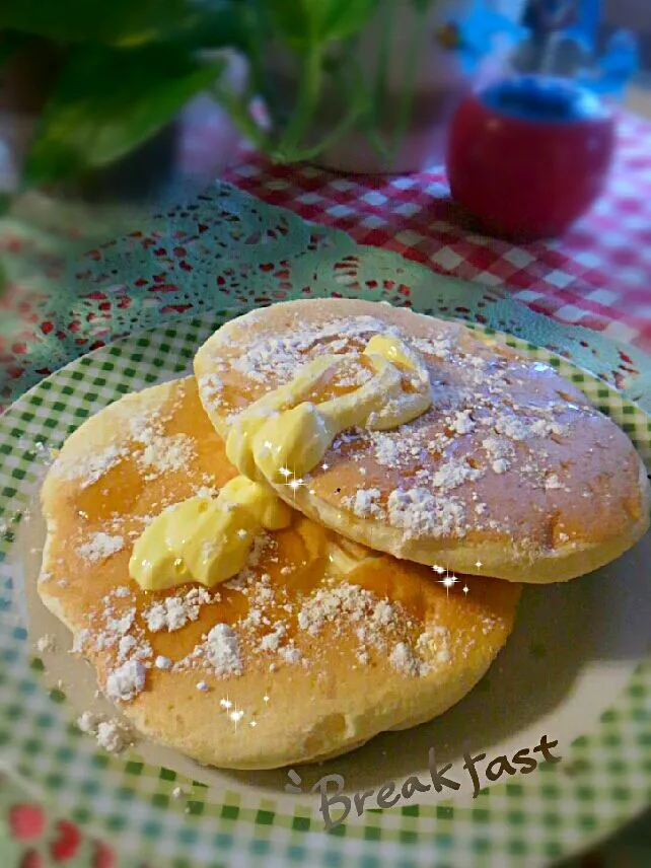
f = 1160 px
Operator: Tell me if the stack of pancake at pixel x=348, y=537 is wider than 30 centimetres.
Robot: nope
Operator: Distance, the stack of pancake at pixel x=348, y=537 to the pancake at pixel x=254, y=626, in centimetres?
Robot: As the crow flies, the stack of pancake at pixel x=348, y=537 to the pancake at pixel x=254, y=626 is 3.2 centimetres.
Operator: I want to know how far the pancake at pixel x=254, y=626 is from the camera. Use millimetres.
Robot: From the viewpoint of this photo, the pancake at pixel x=254, y=626 is 283 millimetres away.
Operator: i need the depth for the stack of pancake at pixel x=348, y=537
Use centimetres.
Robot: In this image, the depth of the stack of pancake at pixel x=348, y=537 is roughly 29.2 centimetres.
